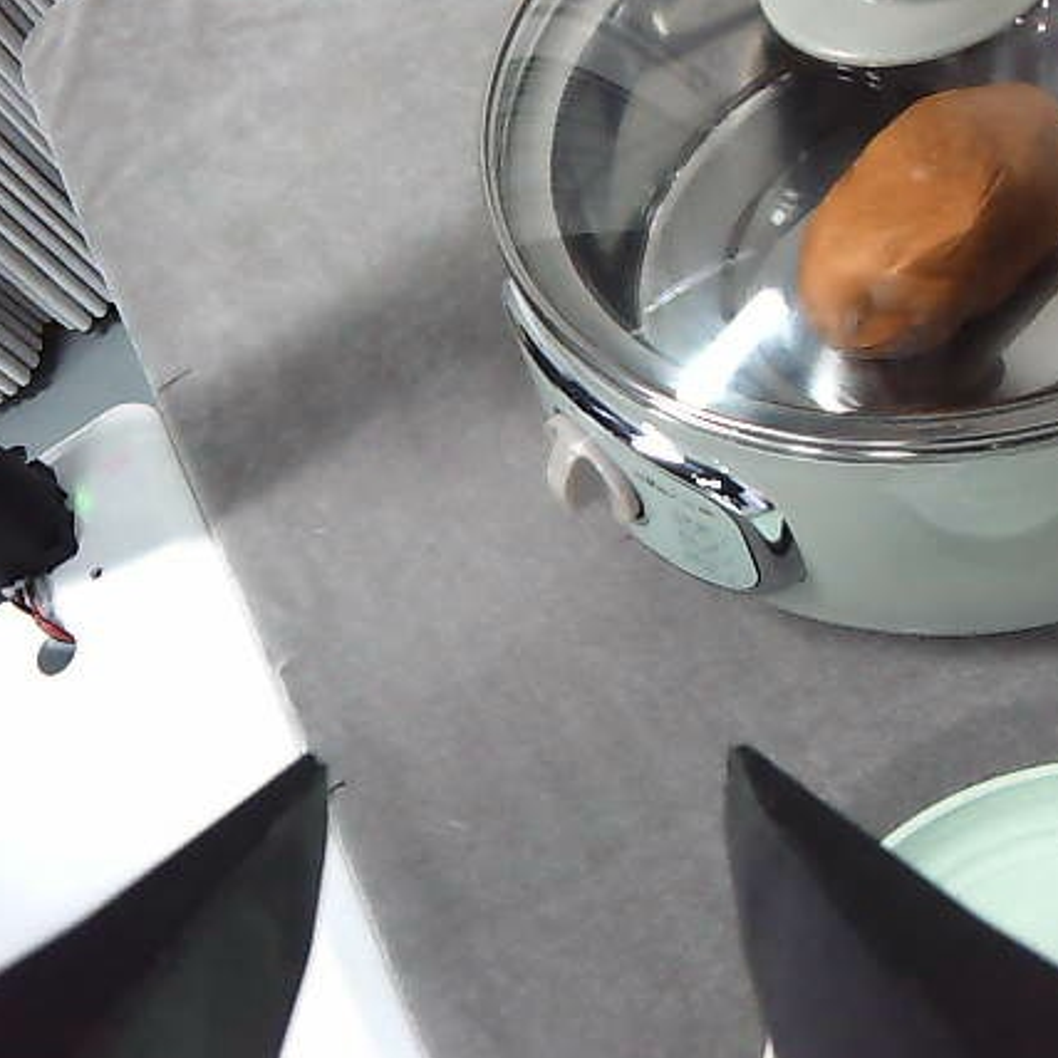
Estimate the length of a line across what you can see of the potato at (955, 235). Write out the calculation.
Real size ~ 6.0 cm
Opposite edges: (866, 146), (1012, 292)
Size in the image = sqrt((1012 - 866)**2 + (292 - 146)**2) = 206 px
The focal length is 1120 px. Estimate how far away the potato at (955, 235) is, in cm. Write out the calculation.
Distance = focal length * real size / size in the image = 1120 * 6.0 / 206 = 32.6 cm
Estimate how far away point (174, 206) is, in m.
0.57
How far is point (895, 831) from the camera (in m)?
0.32
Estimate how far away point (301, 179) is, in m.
0.55
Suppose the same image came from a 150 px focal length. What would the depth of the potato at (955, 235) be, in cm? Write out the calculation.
Distance = focal length * real size / size in the image = 150 * 6.0 / 206 = 4.4 cm
